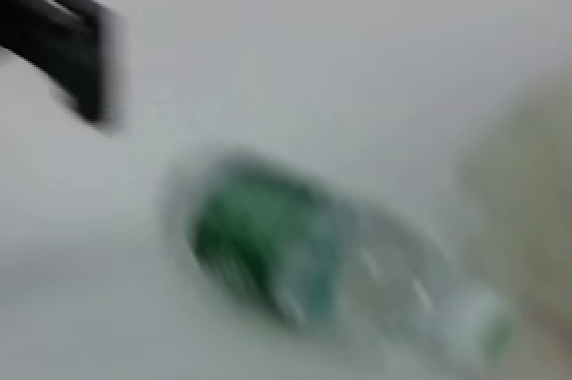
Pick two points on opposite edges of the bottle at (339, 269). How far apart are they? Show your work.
Real size: about 6.0 cm
Edge pixels: (312, 333), (368, 204)
Size in the image = sqrt((368 - 312)^2 + (333 - 204)^2) = 141 px
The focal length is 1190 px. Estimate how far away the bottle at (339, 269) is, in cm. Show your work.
Depth = focal length * real size / size in the image = 1190 * 6.0 / 141 = 50.6 cm
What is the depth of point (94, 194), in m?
0.650
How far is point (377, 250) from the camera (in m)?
0.482
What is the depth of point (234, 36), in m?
0.777
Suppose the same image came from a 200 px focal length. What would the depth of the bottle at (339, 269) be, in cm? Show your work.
Depth = focal length * real size / size in the image = 200 * 6.0 / 141 = 8.5 cm
